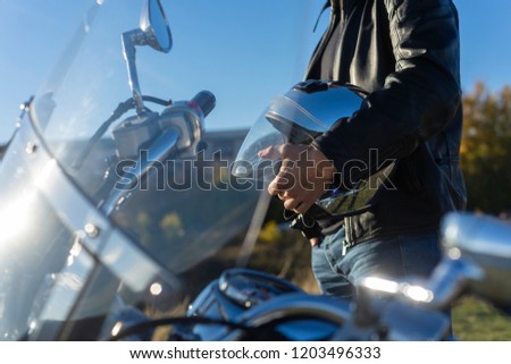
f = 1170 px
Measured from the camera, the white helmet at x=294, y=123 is 2.481 m away.
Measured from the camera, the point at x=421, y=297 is 1.891 m away.
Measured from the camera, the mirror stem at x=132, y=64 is 2.443 m away.
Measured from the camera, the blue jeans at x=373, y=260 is 2.875 m away.
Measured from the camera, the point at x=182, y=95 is 2.466 m away.
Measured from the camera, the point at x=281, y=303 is 2.091 m away.
